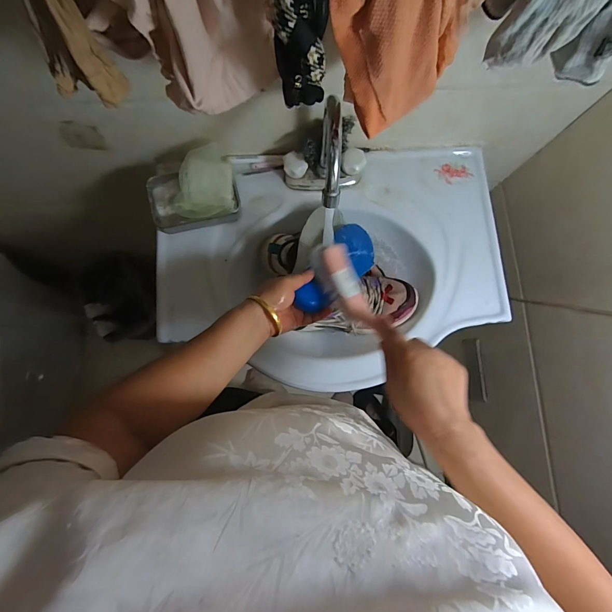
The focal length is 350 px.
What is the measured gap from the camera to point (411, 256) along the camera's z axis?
0.64m

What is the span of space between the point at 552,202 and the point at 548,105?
0.19 m

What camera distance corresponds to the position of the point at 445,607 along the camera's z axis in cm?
15.3

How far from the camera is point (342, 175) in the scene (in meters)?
0.60

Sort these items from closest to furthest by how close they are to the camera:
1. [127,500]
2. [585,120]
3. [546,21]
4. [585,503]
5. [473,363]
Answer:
[127,500] < [546,21] < [585,120] < [585,503] < [473,363]

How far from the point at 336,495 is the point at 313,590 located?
0.146ft

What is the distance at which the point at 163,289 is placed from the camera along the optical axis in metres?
0.57

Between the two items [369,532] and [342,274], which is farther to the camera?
[342,274]

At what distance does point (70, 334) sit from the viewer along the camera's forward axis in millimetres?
1135

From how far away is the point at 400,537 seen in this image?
18.9 cm

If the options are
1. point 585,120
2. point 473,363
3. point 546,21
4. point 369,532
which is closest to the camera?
point 369,532

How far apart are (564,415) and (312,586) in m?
0.72

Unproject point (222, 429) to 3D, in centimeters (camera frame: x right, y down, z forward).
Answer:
(-5.8, 8.5, 23.7)

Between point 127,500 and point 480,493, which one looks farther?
point 480,493

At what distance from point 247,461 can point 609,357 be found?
65.7 cm

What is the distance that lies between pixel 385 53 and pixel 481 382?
0.89m

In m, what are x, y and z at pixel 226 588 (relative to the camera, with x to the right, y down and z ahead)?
(-0.036, 0.126, 0.154)

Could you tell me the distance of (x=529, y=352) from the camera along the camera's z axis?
0.76 meters

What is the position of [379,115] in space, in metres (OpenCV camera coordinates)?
(0.073, -0.188, 0.342)

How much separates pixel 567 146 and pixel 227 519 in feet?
2.54

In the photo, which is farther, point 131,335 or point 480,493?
point 131,335

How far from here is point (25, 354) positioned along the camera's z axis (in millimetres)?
987

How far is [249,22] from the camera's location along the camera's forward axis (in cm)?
25.5
